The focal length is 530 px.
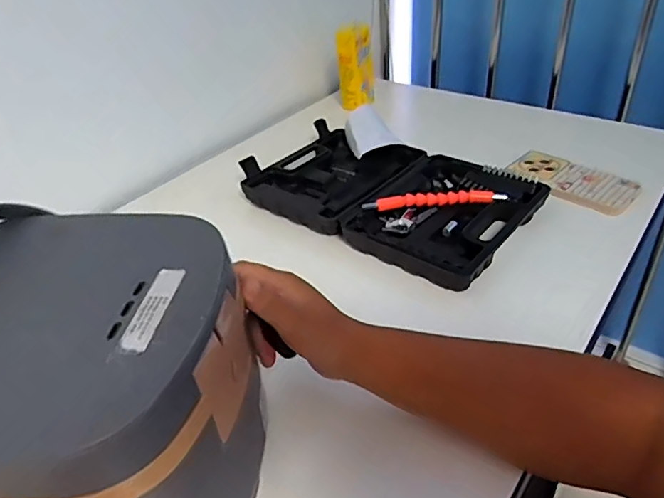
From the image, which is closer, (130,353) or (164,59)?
(130,353)

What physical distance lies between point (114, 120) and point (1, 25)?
29.5 cm

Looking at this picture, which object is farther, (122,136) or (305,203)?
(122,136)

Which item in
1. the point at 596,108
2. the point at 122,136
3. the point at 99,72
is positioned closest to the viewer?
the point at 99,72

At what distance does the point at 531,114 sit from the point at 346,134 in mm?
371

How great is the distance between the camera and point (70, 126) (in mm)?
1033

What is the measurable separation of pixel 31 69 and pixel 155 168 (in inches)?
13.91

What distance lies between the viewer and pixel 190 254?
0.312m

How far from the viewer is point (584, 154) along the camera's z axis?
983 mm

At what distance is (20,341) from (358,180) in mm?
517

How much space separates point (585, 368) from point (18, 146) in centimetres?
90.8

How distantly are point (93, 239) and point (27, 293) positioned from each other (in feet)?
0.180

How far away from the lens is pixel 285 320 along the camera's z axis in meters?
0.364

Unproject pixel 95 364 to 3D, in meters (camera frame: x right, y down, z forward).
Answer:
(-0.112, 0.055, 0.254)

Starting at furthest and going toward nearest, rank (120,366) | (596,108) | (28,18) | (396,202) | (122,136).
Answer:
(596,108), (122,136), (28,18), (396,202), (120,366)

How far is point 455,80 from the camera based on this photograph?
1.137 meters

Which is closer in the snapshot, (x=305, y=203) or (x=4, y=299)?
(x=4, y=299)

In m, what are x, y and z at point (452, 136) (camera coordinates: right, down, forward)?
(0.265, -0.246, 1.146)

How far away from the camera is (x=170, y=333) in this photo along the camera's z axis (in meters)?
0.264

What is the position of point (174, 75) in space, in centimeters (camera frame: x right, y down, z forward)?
(-33.5, -37.0, 112.2)

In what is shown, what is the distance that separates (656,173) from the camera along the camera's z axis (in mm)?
952

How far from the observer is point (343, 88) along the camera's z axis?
963mm

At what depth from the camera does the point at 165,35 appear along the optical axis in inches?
43.62
